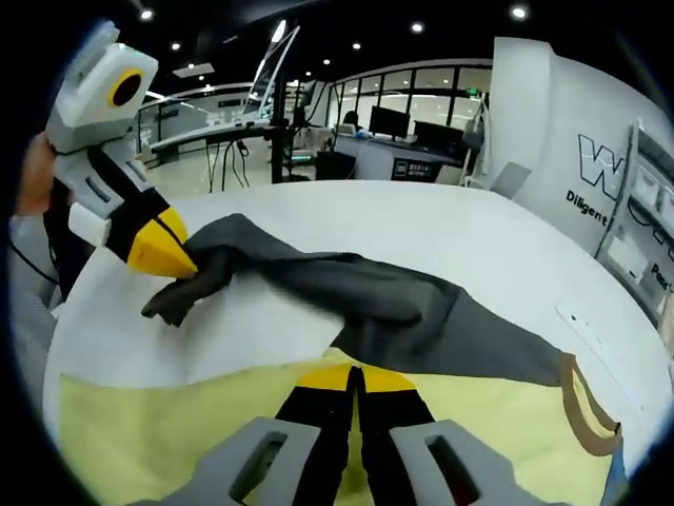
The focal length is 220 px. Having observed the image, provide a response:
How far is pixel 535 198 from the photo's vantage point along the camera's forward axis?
1616mm

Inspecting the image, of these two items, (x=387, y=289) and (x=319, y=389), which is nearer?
(x=319, y=389)

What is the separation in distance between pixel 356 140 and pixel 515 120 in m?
1.705

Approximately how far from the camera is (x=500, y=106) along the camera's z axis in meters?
1.418

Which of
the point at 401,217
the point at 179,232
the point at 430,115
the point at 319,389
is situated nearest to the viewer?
the point at 319,389

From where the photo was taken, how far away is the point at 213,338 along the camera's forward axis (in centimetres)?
12.4

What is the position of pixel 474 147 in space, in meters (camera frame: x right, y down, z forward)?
(1.270, -1.181, 1.778)

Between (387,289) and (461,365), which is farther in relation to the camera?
(387,289)

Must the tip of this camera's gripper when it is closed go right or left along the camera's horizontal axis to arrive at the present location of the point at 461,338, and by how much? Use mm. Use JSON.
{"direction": "right", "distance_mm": 71}

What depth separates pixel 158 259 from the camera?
0.294ft

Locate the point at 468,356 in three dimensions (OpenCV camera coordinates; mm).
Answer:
(82, 64, 129)

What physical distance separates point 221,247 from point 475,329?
0.197 metres

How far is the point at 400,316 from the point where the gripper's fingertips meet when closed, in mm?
32

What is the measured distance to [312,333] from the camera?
0.142 m

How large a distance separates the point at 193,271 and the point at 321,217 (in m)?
0.199

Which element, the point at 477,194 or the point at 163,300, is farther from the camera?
the point at 477,194

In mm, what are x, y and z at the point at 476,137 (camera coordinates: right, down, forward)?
(1287, -1273, 1721)

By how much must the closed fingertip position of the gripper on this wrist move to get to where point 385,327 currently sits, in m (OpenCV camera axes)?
(0.012, -0.015, 0.010)

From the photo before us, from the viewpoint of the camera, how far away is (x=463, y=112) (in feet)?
7.971

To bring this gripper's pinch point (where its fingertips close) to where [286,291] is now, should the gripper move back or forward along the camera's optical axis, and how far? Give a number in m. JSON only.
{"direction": "forward", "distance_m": 0.044}

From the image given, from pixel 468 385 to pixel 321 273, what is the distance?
13.0cm

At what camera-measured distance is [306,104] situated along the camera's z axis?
212.8 cm

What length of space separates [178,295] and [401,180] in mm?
2062

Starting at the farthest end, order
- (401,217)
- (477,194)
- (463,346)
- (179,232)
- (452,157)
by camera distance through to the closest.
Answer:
(452,157), (477,194), (401,217), (463,346), (179,232)

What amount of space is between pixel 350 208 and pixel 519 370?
29.7 centimetres

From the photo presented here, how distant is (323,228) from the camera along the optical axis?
0.266m

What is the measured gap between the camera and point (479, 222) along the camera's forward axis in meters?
0.371
